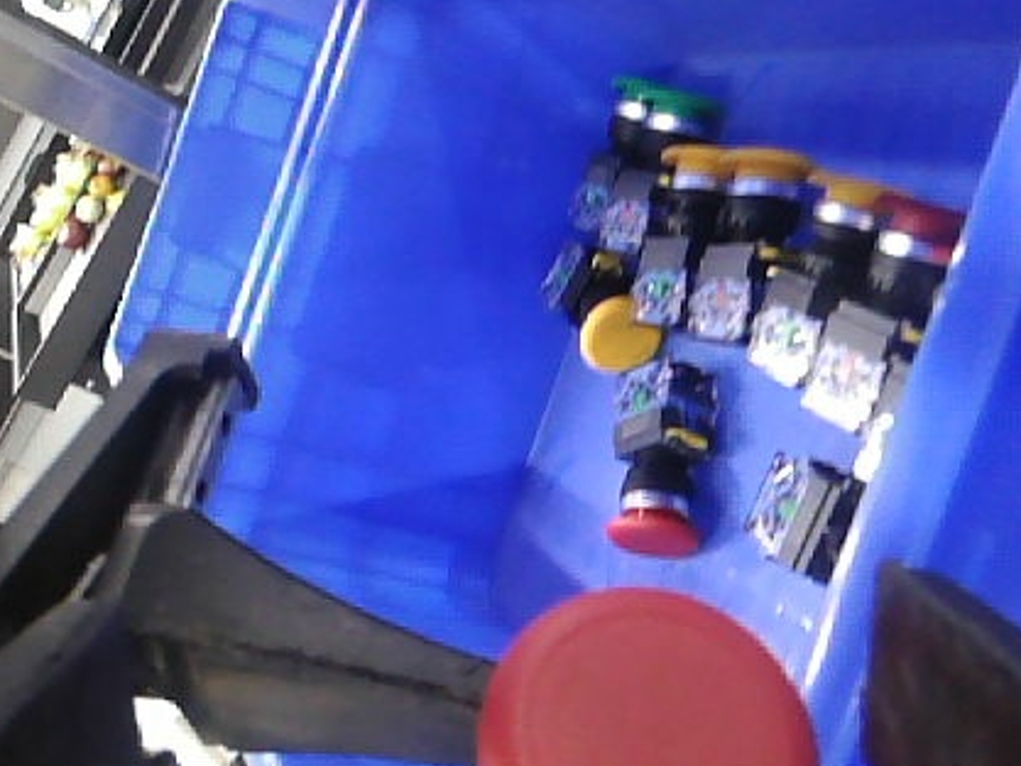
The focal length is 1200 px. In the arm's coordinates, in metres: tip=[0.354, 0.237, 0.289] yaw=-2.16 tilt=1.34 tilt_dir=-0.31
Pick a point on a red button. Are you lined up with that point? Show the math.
Red button: pixel (647, 762)
Spot straight below the gripper: (681, 759)
Error right in the image ~ -0.003 m
Error up in the image ~ 0.001 m
Image right, in the arm's axes = (cos(yaw), sin(yaw)) = (cos(-2.16), sin(-2.16)) = (-0.556, -0.831)
Image up, in the arm's axes = (-sin(yaw), cos(yaw)) = (0.831, -0.556)
Move = error right * image right + error up * image up = -0.003 * (-0.556, -0.831) + 0.001 * (0.831, -0.556) = (0.002, 0.002) m
Target = tip + move = (0.354, 0.237) + (0.002, 0.002) = (0.356, 0.239) m
Distance to move = sqrt(0.002**2 + 0.002**2) = 0.003 m
Lined up (within 0.02 m)? 0.003 < 0.02, so yes
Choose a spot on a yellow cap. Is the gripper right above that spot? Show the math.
Yellow cap: pixel (615, 346)
Spot straight below the gripper: (681, 759)
Error right in the image ~ -0.153 m
Error up in the image ~ 0.330 m
Image right, in the arm's axes = (cos(yaw), sin(yaw)) = (cos(-2.16), sin(-2.16)) = (-0.556, -0.831)
Image up, in the arm's axes = (-sin(yaw), cos(yaw)) = (0.831, -0.556)
Move = error right * image right + error up * image up = -0.153 * (-0.556, -0.831) + 0.330 * (0.831, -0.556) = (0.359, -0.056) m
Target = tip + move = (0.354, 0.237) + (0.359, -0.056) = (0.713, 0.181) m
Distance to move = sqrt(0.359**2 + (-0.056)**2) = 0.363 m
Lined up (within 0.02 m)? 0.363 >= 0.02, so no
